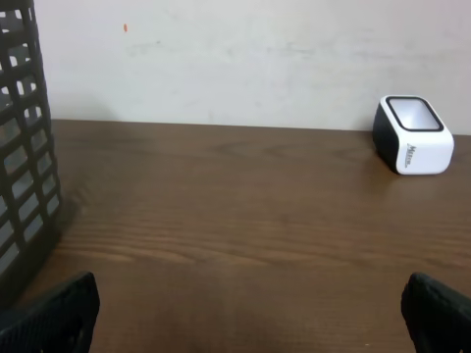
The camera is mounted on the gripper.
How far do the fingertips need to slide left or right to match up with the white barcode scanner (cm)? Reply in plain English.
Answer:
The left/right displacement of the white barcode scanner relative to the tool tip is 23.9 cm to the right.
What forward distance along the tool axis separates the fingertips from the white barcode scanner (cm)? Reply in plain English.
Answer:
In the gripper's forward direction, the gap from the tips to the white barcode scanner measures 36.6 cm.
